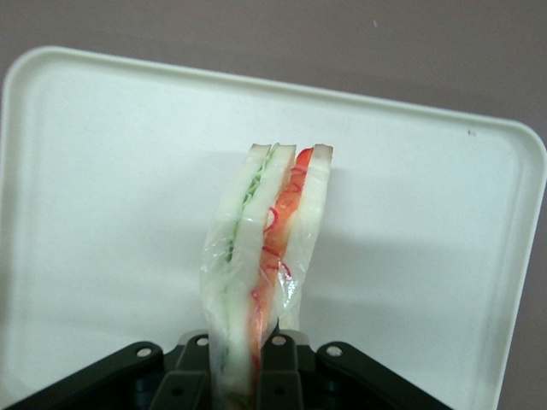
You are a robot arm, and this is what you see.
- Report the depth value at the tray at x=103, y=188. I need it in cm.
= 23.7
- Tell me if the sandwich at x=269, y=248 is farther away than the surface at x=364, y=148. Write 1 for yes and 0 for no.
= 0
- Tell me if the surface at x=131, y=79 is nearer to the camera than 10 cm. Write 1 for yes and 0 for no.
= 0
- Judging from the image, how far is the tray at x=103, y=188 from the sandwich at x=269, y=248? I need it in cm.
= 16.3
